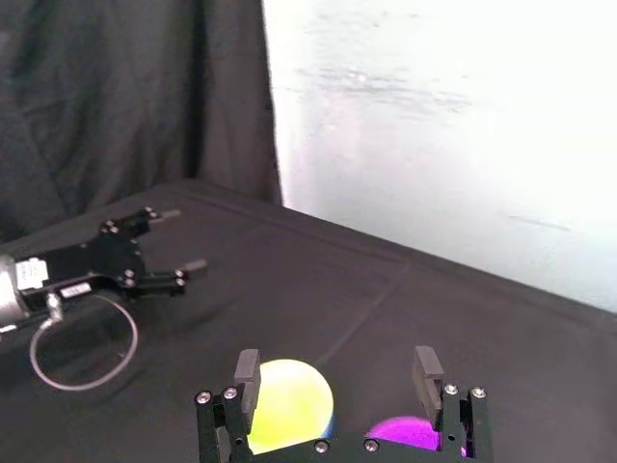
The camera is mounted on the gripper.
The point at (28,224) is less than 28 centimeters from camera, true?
No.

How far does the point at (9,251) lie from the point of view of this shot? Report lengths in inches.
24.7 inches.

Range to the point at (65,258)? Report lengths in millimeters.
334 millimeters.

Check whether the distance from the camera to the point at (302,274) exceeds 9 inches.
Yes.

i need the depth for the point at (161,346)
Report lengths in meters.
0.414 meters.

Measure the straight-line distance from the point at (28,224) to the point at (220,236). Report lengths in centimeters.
36.6 centimeters.

